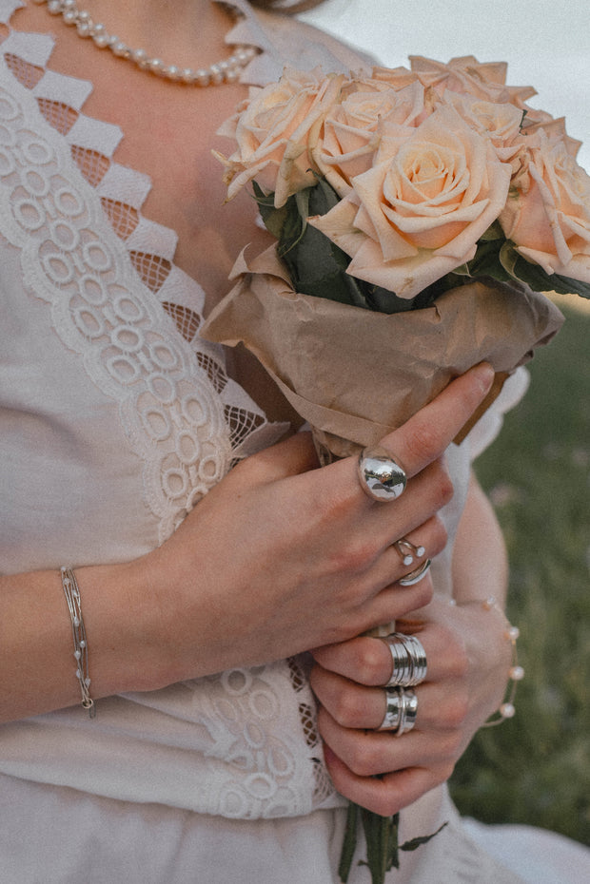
Question: Give me the range from the camera to the pearl bracelet @ 78,638. (Unit: meters)
Answer: 0.528

Question: Tell me how far into the scene the brown kraft paper wrap sits, measured from the camera. (Unit: meters)
Answer: 0.508

Question: Along the viewing direction, how far away is the rose bloom @ 421,204 (meters)?
Answer: 0.450

Question: For the spot at 290,303 and the spot at 189,253, which is farther from the camera?
Answer: spot at 189,253

Question: Could you check which is nearer to the camera, the spot at 574,215 or the spot at 81,240?
Answer: spot at 574,215

Question: Please report the distance between the lens and the stacked silver ring @ 406,660. (Unit: meters)
Answer: 0.563

Question: Measure the straight-line distance from the stacked silver ring @ 406,660 to the rose bloom @ 421,204. (Unit: meters)
Answer: 0.216

